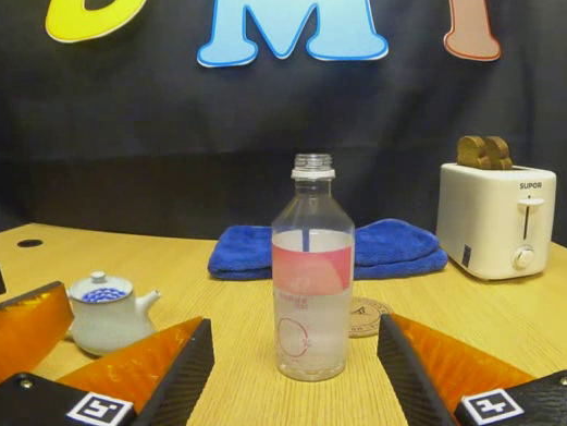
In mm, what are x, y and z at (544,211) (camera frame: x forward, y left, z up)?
(353, -335, -10)

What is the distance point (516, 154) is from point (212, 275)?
624 millimetres

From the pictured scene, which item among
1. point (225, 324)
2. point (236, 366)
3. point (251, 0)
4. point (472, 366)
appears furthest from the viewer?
point (251, 0)

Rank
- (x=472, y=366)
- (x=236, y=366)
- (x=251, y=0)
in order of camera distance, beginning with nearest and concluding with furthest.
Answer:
(x=472, y=366) → (x=236, y=366) → (x=251, y=0)

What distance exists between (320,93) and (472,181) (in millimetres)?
316

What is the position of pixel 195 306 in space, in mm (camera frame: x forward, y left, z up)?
(389, 104, -128)

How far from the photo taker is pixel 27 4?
0.519m

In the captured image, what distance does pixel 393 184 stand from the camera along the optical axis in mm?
606

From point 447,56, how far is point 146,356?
691 millimetres

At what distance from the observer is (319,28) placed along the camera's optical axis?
544 millimetres

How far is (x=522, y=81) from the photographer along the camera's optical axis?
0.542 m

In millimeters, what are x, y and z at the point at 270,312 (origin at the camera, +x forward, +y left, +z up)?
(379, 15, -129)

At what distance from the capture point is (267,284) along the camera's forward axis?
1.499 ft

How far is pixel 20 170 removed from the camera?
60.9 cm

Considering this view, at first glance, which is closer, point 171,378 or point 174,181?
point 171,378

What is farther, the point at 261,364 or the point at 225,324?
the point at 225,324

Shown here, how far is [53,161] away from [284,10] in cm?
60.0

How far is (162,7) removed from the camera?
1.770ft

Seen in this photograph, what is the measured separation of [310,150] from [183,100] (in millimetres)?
258

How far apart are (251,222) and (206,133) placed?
0.204 metres

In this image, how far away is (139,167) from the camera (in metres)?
0.622

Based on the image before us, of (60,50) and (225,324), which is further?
(60,50)

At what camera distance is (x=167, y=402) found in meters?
0.088
